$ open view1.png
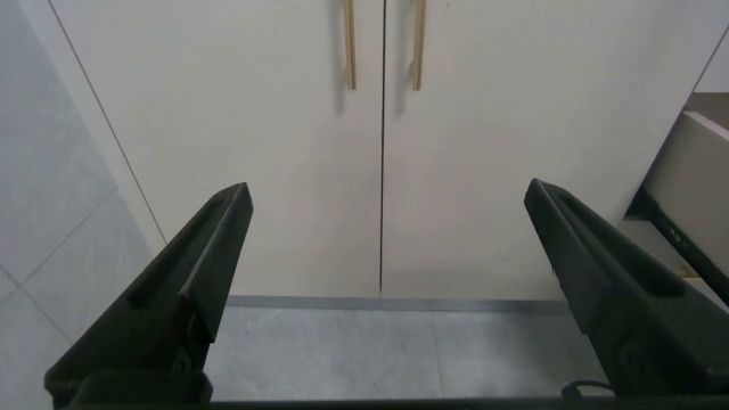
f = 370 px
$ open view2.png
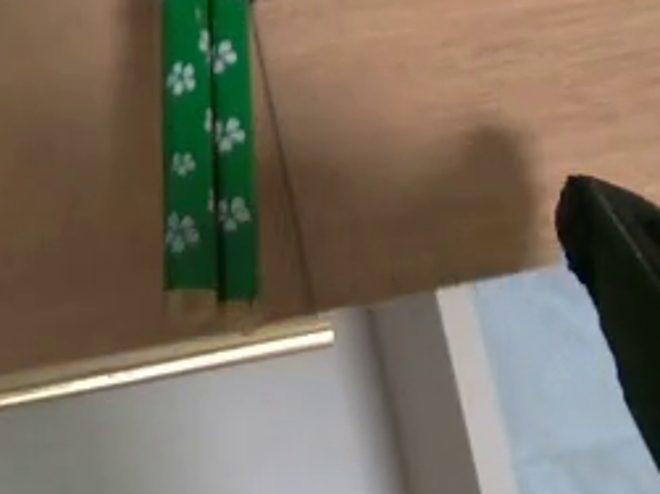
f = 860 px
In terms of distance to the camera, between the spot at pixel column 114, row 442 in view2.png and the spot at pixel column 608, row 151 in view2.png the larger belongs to the spot at pixel column 114, row 442 in view2.png.
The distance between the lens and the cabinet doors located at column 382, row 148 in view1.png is 507 millimeters.
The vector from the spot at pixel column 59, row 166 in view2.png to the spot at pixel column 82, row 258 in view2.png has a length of 16 millimeters.
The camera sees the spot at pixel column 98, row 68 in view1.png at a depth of 440 millimeters.
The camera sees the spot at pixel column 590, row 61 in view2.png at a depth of 160 millimeters.
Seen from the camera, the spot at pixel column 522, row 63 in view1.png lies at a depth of 425 millimeters.
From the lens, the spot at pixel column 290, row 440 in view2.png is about 513 millimeters away.
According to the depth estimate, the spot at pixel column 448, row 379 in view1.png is 703 millimeters from the camera.
